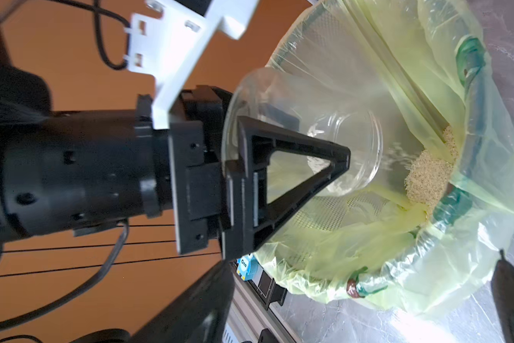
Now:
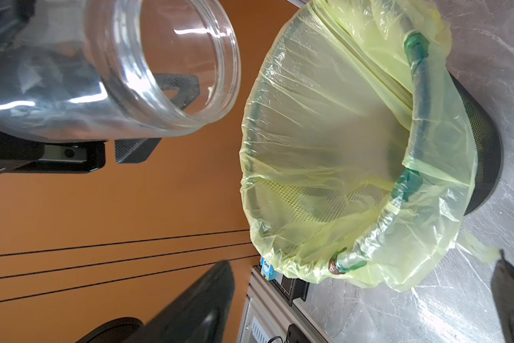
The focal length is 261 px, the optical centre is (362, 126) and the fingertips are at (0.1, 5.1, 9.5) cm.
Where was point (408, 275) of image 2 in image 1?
[432, 303]
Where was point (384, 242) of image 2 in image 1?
[420, 269]
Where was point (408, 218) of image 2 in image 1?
[448, 243]
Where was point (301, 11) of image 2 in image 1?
out of view
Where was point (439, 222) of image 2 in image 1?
[475, 249]
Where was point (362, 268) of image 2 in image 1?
[381, 292]
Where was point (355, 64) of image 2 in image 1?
[374, 63]
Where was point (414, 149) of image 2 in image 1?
[467, 167]
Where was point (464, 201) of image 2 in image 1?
[506, 229]
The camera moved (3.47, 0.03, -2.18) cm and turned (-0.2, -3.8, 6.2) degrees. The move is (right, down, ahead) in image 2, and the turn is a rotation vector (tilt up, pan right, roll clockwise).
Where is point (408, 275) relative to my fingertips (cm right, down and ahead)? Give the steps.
Same point in image 1: (432, 303)
Lens distortion: small
Without the rotation = (432, 303) rotated by (0.2, 3.8, -6.2) degrees = (470, 296)
Shift in x = 470 - 408 = 62 px
Pixels from centre = 470 - 362 = 108 px
Depth = (focal length * move right - pixels from centre * move ahead) / shift = (261 * 3.47 - 108 * (-2.18)) / 62 = (905.67 - (-235.44)) / 62 = 1141.11 / 62 = 18.4 cm
Right of the camera: about 3.3 cm
Down from the camera: about 9.8 cm
Offset = (right, down, depth) - fingertips = (3.3, 9.8, 18.4) - (0.1, 5.1, 9.5) = (3.2, 4.7, 8.9) cm
Is that point where the fingertips would close? no
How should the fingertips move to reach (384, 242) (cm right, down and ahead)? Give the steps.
Same point in image 1: (420, 269)
Lens distortion: small
Without the rotation = (420, 269) rotated by (0.2, 3.8, -6.2) degrees = (454, 262)
Shift in x = 454 - 384 = 70 px
Pixels from centre = 454 - 362 = 92 px
Depth = (focal length * move right - pixels from centre * move ahead) / shift = (261 * 3.47 - 92 * (-2.18)) / 70 = (905.67 - (-200.56)) / 70 = 1106.23 / 70 = 15.8 cm
Right of the camera: about 1.3 cm
Down from the camera: about 6.6 cm
Offset = (right, down, depth) - fingertips = (1.3, 6.6, 15.8) - (0.1, 5.1, 9.5) = (1.2, 1.5, 6.3) cm
Is that point where the fingertips would close? no
